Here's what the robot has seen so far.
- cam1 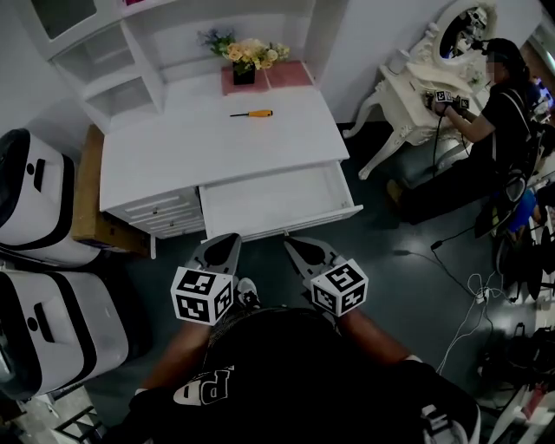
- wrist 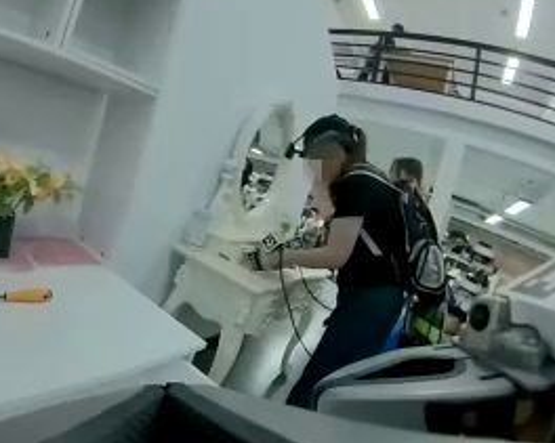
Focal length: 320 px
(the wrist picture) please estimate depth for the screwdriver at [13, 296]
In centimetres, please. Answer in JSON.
{"result_cm": 46}
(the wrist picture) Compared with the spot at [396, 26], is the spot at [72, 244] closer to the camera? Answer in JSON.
{"result": true}
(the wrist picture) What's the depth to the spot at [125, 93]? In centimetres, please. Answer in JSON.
{"result_cm": 80}
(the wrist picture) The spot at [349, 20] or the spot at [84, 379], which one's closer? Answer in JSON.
{"result": "spot at [84, 379]"}
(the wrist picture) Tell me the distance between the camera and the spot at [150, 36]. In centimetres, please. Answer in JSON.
{"result_cm": 78}
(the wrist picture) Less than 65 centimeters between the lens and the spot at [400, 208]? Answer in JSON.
{"result": false}
